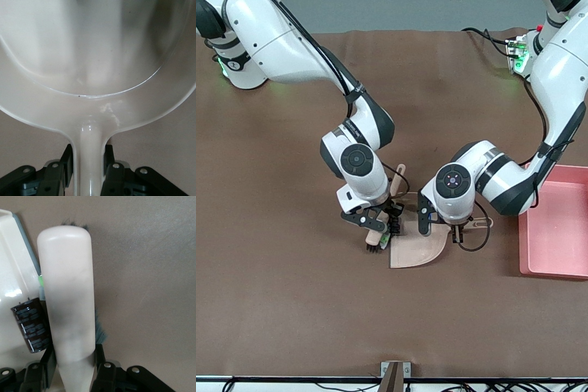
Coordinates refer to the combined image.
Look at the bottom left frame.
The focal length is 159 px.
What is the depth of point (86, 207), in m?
0.168
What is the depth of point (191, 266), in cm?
16.4
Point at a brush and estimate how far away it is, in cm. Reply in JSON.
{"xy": [70, 302], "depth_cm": 11.9}
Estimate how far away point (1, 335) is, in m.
0.201
